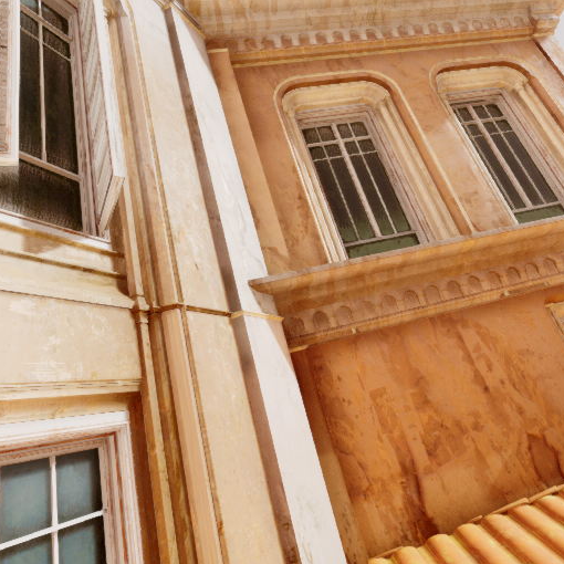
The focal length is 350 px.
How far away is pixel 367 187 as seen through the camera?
4718 millimetres

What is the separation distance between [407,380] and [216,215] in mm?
2350

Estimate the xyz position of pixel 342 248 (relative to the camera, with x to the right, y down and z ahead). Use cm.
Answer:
(68, -37, 397)

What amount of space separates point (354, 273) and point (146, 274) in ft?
5.84

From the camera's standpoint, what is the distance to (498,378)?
337 cm

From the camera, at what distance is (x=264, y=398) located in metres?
2.50

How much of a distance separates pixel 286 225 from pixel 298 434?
215cm

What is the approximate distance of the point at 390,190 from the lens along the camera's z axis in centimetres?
471

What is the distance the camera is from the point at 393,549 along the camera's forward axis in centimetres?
272

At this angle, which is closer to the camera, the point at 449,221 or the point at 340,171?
the point at 449,221

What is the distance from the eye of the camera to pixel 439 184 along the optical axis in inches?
168

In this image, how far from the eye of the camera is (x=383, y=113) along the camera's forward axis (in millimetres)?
4900

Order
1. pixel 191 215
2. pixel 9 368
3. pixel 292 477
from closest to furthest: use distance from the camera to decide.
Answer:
pixel 9 368 < pixel 292 477 < pixel 191 215

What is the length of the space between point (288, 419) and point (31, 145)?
2675mm

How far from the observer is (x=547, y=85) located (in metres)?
5.09

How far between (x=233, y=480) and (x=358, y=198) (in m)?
3.65

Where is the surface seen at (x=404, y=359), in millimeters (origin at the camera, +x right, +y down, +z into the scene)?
(1205, 772, 3398)

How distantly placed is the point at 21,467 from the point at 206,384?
97cm

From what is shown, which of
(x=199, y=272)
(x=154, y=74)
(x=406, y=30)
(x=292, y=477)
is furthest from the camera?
(x=406, y=30)

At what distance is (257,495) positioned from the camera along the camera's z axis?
2.16 meters

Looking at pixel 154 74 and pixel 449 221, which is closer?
pixel 154 74

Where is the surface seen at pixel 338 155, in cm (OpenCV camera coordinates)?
(79, -172, 492)
